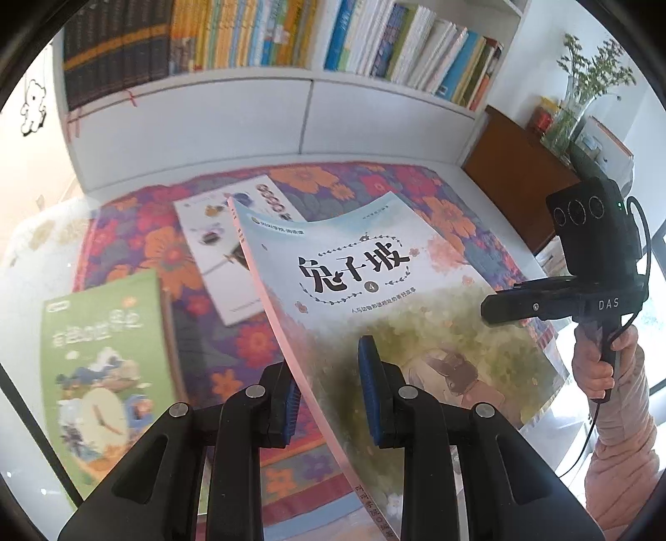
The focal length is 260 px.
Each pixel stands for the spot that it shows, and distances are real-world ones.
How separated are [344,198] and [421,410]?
15.57 inches

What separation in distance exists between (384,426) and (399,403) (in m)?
0.011

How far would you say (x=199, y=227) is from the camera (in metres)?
0.315

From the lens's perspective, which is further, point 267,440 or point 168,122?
point 168,122

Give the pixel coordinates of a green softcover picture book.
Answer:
(104, 375)

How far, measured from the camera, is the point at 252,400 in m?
0.073

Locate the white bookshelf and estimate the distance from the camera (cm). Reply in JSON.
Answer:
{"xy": [312, 79], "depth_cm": 37.3}

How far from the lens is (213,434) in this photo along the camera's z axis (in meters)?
0.062

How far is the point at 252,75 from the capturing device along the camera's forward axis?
0.326 meters

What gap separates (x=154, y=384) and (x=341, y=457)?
0.155 metres

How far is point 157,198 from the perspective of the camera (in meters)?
0.338

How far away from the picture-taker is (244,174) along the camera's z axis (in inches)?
16.34

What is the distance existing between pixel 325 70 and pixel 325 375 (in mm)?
512

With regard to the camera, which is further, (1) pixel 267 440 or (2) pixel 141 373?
(2) pixel 141 373

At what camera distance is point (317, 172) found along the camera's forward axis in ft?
1.489

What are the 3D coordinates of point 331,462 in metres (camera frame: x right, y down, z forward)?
(0.001, 0.175, 0.195)

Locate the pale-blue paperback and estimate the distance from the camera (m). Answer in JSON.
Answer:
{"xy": [375, 300], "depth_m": 0.161}

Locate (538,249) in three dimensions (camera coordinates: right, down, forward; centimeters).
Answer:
(53.7, -7.3, 49.3)

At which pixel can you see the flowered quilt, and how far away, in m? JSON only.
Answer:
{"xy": [258, 346], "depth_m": 0.250}

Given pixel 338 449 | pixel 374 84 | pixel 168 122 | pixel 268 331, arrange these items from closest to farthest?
pixel 338 449 → pixel 268 331 → pixel 168 122 → pixel 374 84

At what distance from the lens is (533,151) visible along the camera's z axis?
0.437 m
